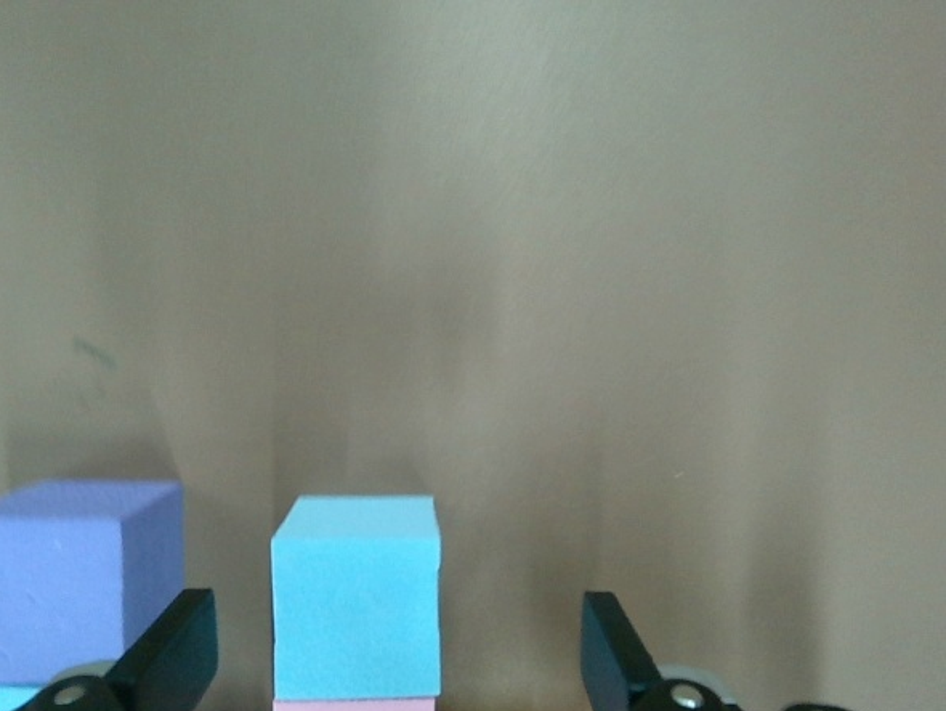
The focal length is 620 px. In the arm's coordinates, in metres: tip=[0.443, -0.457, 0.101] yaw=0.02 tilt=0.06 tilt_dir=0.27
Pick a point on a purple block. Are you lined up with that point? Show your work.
Purple block: pixel (60, 565)
Spot straight below the gripper: (399, 562)
Offset right in the image ≈ -0.116 m
Offset up in the image ≈ 0.002 m
Image right, in the arm's axes = (cos(yaw), sin(yaw)) = (cos(0.02), sin(0.02)) = (1.000, 0.020)
Image up, in the arm's axes = (-sin(yaw), cos(yaw)) = (-0.020, 1.000)
Move = offset right · image right + offset up · image up = -0.116 · (1.000, 0.020) + 0.002 · (-0.020, 1.000) = (-0.116, 0.000) m
Target = tip + move = (0.443, -0.457) + (-0.116, 0.000) = (0.327, -0.457) m
Distance to move = √((-0.116)² + 0.000²) = 0.116 m
Lined up (within 0.02 m)? 0.116 ≥ 0.02, so no
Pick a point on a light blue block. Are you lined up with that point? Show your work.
Light blue block: pixel (356, 560)
Spot straight below the gripper: (399, 562)
Offset right in the image ≈ -0.015 m
Offset up in the image ≈ 0.001 m
Image right, in the arm's axes = (cos(yaw), sin(yaw)) = (cos(0.02), sin(0.02)) = (1.000, 0.020)
Image up, in the arm's axes = (-sin(yaw), cos(yaw)) = (-0.020, 1.000)
Move = offset right · image right + offset up · image up = -0.015 · (1.000, 0.020) + 0.001 · (-0.020, 1.000) = (-0.015, 0.001) m
Target = tip + move = (0.443, -0.457) + (-0.015, 0.001) = (0.428, -0.456) m
Distance to move = √((-0.015)² + 0.001²) = 0.015 m
Lined up (within 0.02 m)? 0.015 < 0.02, so yes
